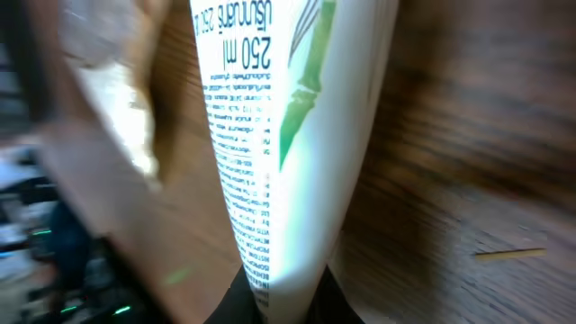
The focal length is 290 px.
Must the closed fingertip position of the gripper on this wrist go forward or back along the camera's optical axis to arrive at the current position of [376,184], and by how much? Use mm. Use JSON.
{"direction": "forward", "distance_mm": 22}

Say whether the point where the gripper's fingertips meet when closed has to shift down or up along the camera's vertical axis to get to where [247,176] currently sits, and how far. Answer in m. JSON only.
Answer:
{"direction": "up", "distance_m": 0.031}

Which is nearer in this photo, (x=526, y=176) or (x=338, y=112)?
(x=338, y=112)

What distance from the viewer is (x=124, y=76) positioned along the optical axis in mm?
181

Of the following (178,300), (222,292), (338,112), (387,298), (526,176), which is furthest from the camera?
(178,300)

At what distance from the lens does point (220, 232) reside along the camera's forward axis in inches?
8.38

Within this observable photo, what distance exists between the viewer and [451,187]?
98mm

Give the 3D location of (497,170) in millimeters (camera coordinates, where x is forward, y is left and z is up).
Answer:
(88, -65, -3)

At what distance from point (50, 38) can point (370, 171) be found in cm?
42.0

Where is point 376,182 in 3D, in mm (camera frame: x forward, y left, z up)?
(116, -36, -9)

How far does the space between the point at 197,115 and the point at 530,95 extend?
6.47 inches

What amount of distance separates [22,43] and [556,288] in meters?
0.56

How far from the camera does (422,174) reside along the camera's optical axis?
4.07 inches

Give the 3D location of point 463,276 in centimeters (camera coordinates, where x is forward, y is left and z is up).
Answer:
(10.4, -6.4, -4.2)

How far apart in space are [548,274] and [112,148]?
1.166ft

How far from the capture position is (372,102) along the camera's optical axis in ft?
0.22

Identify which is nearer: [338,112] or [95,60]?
[338,112]

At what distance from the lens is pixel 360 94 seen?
0.204 ft

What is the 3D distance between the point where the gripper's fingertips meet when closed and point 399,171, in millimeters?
54

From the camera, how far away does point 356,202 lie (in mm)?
126

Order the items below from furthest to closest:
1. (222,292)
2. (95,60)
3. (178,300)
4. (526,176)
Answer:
(178,300) → (222,292) → (95,60) → (526,176)

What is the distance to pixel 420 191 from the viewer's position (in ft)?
0.35

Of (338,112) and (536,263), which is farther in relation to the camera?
(536,263)

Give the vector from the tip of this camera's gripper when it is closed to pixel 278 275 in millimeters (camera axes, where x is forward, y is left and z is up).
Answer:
(-32, 1, 10)

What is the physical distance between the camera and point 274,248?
62mm

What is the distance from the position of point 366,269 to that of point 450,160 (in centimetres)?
6.4

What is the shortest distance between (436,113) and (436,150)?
13 mm
